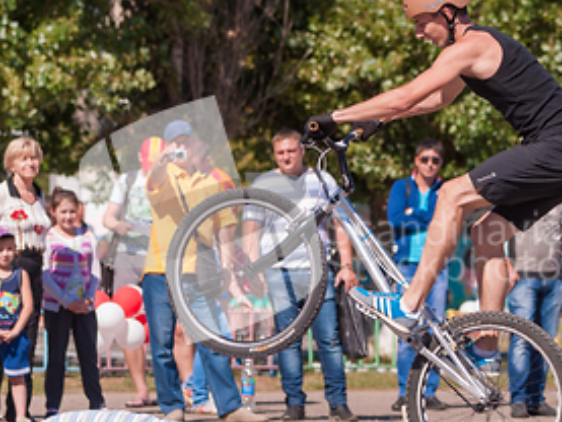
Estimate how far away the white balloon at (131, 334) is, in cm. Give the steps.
Opposite edges: (131, 318), (131, 349)
Actual span ≈ 29.5 cm
Apparent span = 349 - 318 = 31 px
Focal length ≈ 2590 px
Distance = focal length · actual span / apparent span = 2590 · 29.5 / 31 = 2464.7 cm
